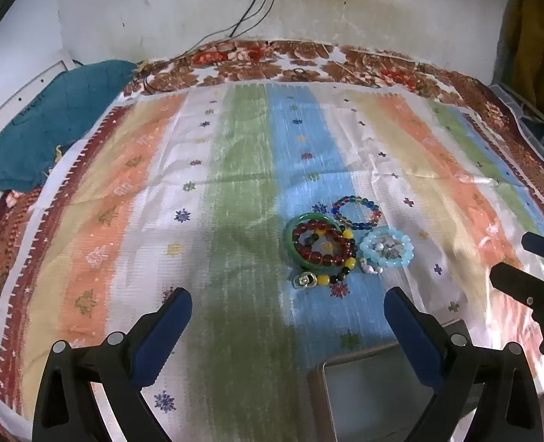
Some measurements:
In terms of distance from the camera, by what margin does the floral bedspread at (284, 63) exceed the striped cloth at (149, 201)?
(A) 10.7 centimeters (B) 19.3 centimeters (C) 35.1 centimeters
C
Depth to the open metal tin at (365, 401), please.
(A) 27.8 centimeters (B) 9.6 centimeters (C) 16.3 centimeters
C
The spot at (255, 158) from the floral bedspread at (284, 63), distance?
(A) 52.3 centimeters (B) 13.8 centimeters (C) 26.9 centimeters
A
